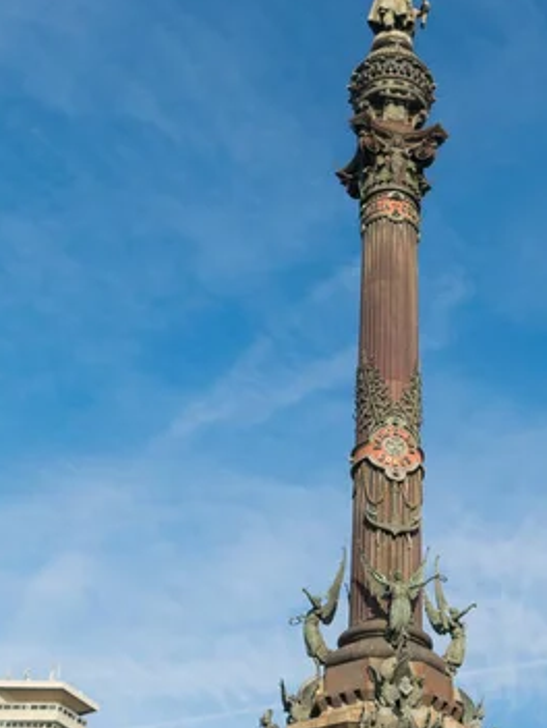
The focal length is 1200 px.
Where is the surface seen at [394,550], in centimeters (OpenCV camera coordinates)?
(292, 450, 2883)

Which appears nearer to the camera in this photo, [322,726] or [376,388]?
[322,726]

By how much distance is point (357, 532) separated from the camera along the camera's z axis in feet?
96.6

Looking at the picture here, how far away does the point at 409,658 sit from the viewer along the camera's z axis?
2627 cm

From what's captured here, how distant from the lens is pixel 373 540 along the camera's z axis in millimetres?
28984

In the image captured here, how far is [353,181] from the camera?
35571 mm

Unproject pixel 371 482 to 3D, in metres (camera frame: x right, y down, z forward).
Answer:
(2.45, 2.94, 29.86)

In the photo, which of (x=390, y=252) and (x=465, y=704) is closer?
(x=465, y=704)

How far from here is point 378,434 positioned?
1196 inches

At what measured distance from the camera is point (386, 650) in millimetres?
26788

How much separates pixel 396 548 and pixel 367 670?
3506mm

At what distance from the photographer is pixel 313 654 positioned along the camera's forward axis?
28.0 m

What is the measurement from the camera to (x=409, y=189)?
33.9 meters

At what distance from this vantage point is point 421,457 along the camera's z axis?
3062 centimetres

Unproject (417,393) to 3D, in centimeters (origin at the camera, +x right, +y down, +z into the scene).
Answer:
(376, 76, 3134)

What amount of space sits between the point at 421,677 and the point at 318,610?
367cm

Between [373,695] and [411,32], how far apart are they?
68.5 feet

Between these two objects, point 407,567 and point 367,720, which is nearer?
point 367,720

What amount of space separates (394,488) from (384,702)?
631cm

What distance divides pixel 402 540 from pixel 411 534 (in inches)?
11.4

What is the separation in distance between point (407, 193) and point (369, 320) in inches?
163
